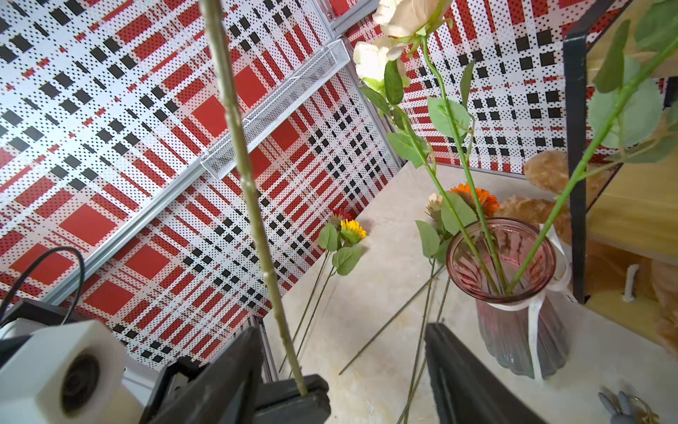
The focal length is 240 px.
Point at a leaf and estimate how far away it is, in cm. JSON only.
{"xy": [347, 257], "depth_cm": 66.9}
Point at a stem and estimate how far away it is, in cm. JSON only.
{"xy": [424, 39], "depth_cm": 25.5}
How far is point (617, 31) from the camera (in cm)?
12.5
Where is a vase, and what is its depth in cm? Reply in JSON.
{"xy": [502, 325], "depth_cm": 28.7}
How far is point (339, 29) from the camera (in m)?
0.636
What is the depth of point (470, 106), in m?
0.565
